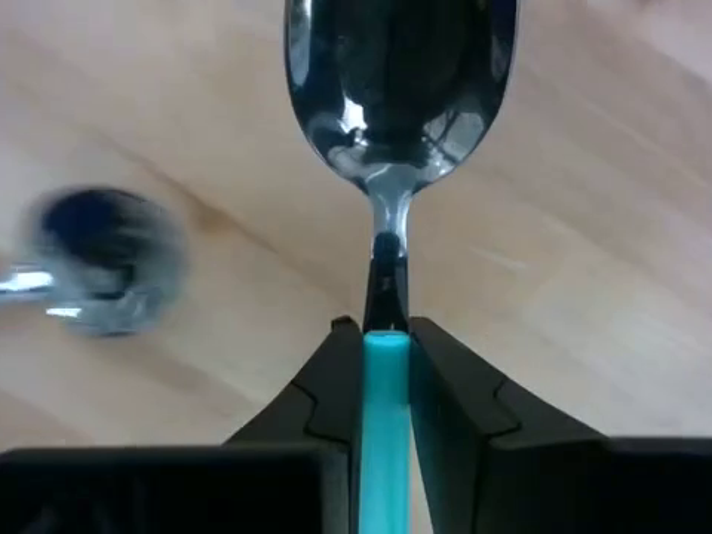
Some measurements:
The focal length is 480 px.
Quick one: depth of the spot at (413, 152)?

roughly 10.4 cm

I need the actual distance from the spot at (249, 51) to the spoon at (387, 134), not the on-screen one.

roughly 4.4 cm

Looking at this photo, is the spoon at (387, 134) farther from the camera than the spot at (28, 209)? (yes/no)

no

Hey, which is nearer the camera, the spot at (134, 82) or the spot at (100, 426)?

the spot at (134, 82)

Tell me if the spot at (200, 230) is beyond 9 cm from the camera. (yes/no)

yes

Is the spot at (249, 51) less than 20 cm out from the lens? (yes/no)

yes

Compute the depth of the spot at (653, 166) in camera coordinates.

roughly 11.4 cm

